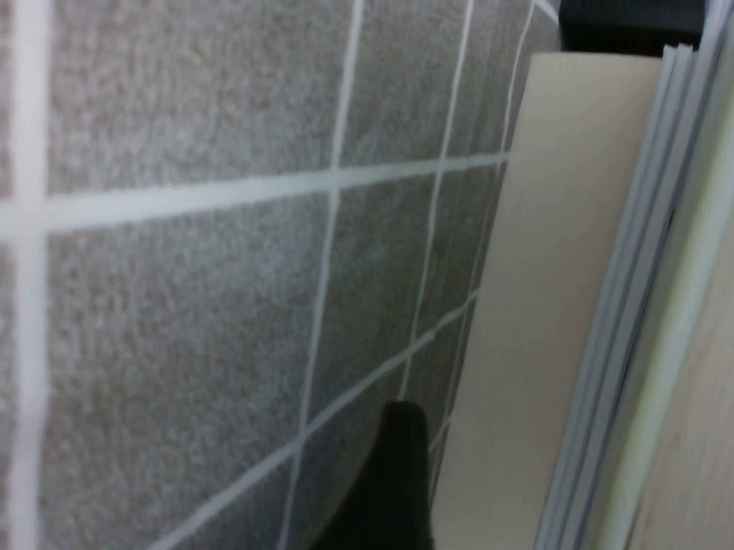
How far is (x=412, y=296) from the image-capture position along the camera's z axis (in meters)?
0.141

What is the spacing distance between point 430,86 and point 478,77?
3.0 cm

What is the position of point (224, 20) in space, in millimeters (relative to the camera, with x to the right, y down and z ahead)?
(-13, -25, 66)

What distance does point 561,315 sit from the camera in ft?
0.629

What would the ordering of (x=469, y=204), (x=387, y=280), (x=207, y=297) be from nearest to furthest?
(x=207, y=297), (x=387, y=280), (x=469, y=204)

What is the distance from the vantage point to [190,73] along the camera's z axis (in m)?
0.063

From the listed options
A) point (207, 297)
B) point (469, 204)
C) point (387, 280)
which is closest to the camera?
point (207, 297)

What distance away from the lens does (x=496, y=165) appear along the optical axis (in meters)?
0.180

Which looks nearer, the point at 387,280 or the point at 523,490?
the point at 387,280

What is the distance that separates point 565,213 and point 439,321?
0.165 feet

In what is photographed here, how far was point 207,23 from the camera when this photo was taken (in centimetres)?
6.4

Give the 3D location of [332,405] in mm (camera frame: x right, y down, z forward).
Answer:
(-5, 20, 115)

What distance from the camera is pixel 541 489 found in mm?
199

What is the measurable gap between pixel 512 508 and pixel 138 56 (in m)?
0.181

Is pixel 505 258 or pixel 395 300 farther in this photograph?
pixel 505 258

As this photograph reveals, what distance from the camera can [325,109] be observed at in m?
0.088

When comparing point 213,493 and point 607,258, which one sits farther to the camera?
point 607,258

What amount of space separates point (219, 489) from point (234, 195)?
3.7 centimetres

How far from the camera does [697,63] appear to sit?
157 mm

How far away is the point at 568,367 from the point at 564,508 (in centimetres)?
3.7

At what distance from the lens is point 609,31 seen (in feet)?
0.672

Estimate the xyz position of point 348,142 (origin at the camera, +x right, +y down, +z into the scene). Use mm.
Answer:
(-2, -20, 96)

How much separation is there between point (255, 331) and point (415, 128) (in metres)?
0.053
